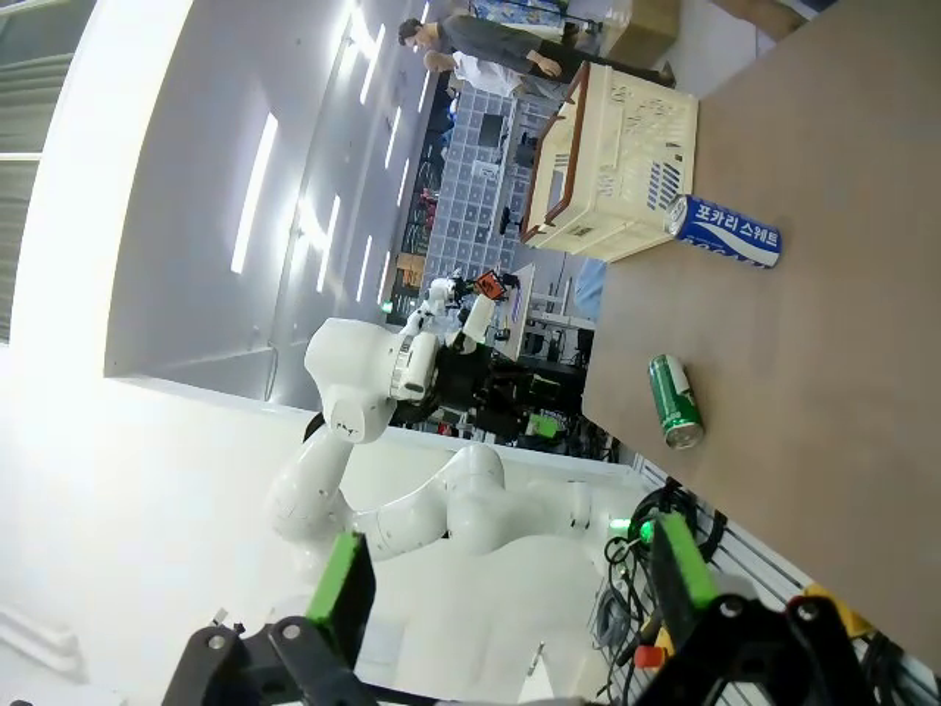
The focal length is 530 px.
- hey which is further back, the basket at (618, 163) or the green can at (677, 402)
a) the basket b) the green can
- a) the basket
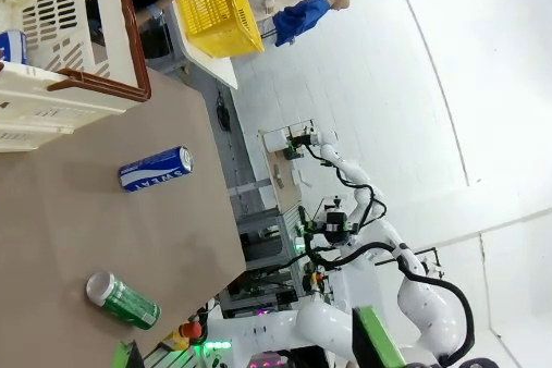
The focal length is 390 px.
- hey which is further back, the blue can at (156, 169) or the green can at (122, 301)
a) the blue can b) the green can
- a) the blue can
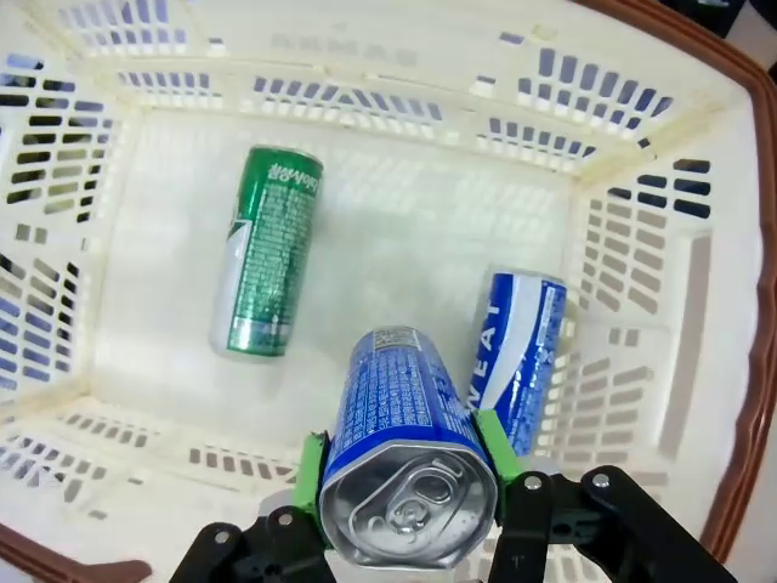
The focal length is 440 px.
- hey which is further back, the green can at (267, 266) or the blue drink can at (406, 445)
a) the blue drink can b) the green can
- b) the green can
